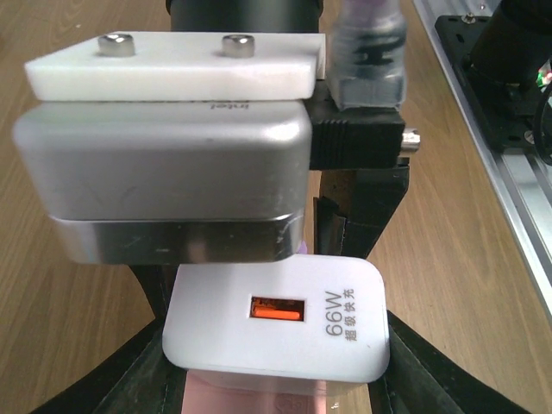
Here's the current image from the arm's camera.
(1) Relative to the camera, is the surface at (458, 13) farther off than the surface at (105, 79)?
a) Yes
b) No
Solution: a
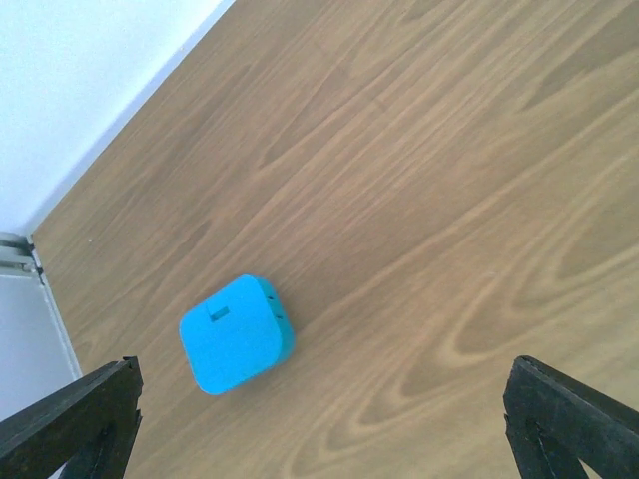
(2) Relative to the camera, is the surface at (122, 44) farther off than the surface at (348, 433)?
a) No
b) Yes
Solution: b
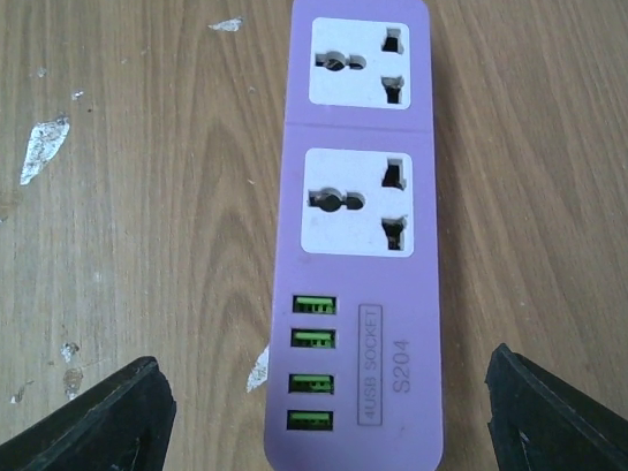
(3) Relative to the camera, is the surface at (515, 402) farther off than the surface at (622, 42)?
a) Yes
b) No
Solution: b
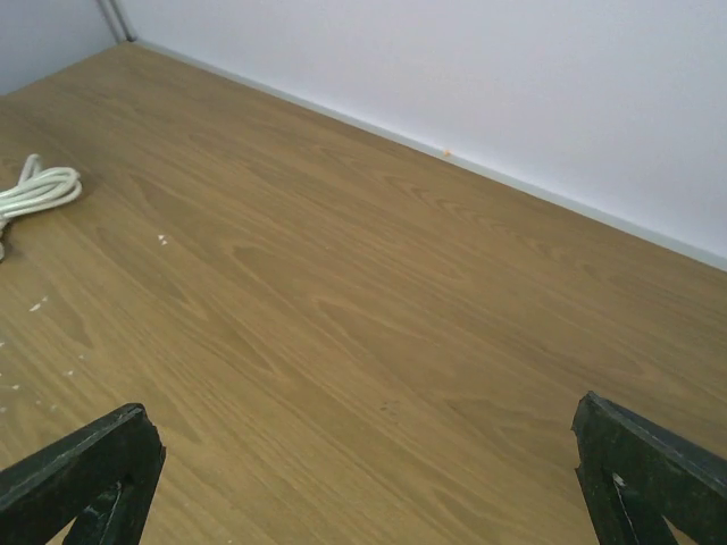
(4) Relative to the camera, is the surface at (53, 392) farther off than the surface at (373, 101)?
a) No
b) Yes
Solution: a
